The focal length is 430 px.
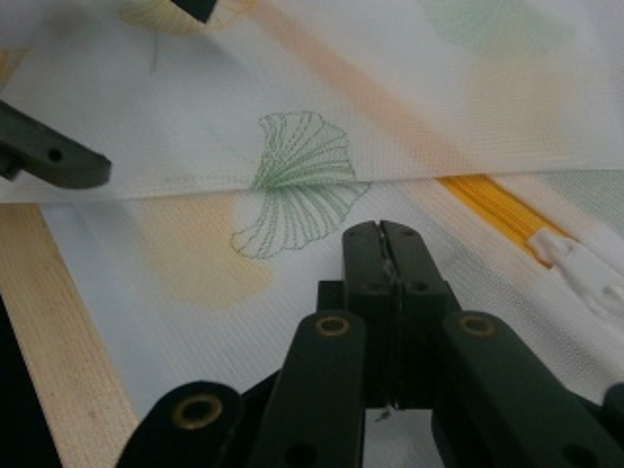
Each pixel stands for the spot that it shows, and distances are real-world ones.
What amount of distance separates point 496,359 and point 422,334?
1.6 centimetres

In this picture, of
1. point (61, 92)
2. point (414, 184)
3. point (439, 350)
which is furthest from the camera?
point (61, 92)

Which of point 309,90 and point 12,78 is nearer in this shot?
point 309,90

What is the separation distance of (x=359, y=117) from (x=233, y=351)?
0.079 meters

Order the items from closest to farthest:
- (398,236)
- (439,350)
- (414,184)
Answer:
1. (439,350)
2. (398,236)
3. (414,184)

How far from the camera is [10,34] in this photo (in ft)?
0.610

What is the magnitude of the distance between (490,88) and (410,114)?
2.6 centimetres

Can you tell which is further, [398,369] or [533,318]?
[533,318]

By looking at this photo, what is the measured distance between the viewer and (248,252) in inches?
4.81

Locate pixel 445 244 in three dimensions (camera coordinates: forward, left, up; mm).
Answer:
(110, -36, -3)

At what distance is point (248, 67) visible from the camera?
15.1 cm

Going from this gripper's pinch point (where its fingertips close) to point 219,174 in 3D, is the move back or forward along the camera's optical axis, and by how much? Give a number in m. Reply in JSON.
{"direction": "forward", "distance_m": 0.024}

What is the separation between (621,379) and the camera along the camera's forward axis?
0.086 metres

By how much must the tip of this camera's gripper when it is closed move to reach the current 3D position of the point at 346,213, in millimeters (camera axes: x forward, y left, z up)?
(9, 7, 12)

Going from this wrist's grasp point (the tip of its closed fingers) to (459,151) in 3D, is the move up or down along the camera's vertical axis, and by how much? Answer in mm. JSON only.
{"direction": "up", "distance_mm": 31}

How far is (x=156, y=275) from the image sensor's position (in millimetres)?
126

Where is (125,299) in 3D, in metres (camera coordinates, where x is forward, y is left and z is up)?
(0.125, 0.053, -0.019)

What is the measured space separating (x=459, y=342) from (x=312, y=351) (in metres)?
0.022

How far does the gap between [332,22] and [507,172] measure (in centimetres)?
8.4

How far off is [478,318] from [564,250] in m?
0.049

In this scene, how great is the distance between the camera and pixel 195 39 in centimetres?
16.2

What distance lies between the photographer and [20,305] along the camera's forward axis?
160 mm

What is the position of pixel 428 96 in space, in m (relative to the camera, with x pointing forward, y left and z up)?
(0.131, -0.037, 0.043)

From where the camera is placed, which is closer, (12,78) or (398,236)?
(398,236)

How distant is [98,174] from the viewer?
0.112m

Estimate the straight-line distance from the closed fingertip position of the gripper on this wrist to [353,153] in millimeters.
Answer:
35

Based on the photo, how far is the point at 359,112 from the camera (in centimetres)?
13.4
